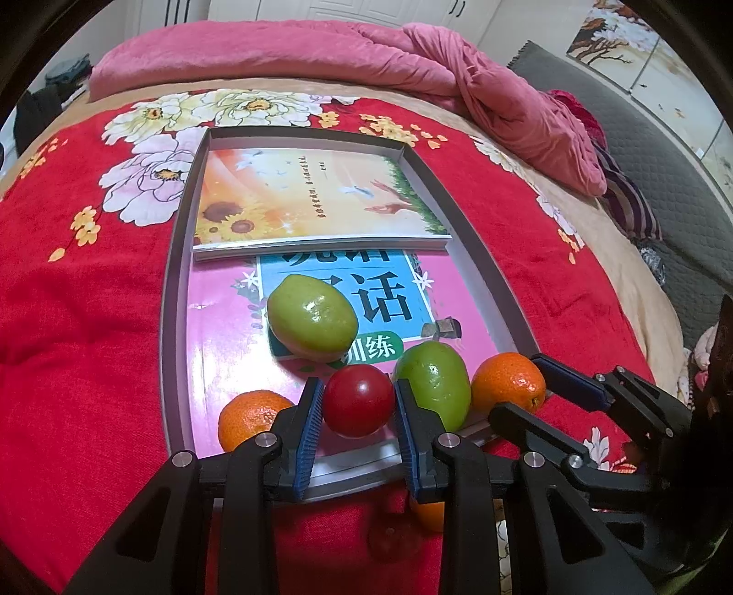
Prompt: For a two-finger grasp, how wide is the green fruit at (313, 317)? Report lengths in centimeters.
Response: 4.8

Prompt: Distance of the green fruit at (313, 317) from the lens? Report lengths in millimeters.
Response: 133

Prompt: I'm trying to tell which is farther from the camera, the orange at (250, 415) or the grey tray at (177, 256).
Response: grey tray

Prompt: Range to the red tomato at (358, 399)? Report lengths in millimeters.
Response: 103

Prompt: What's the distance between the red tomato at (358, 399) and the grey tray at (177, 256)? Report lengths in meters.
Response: 0.130

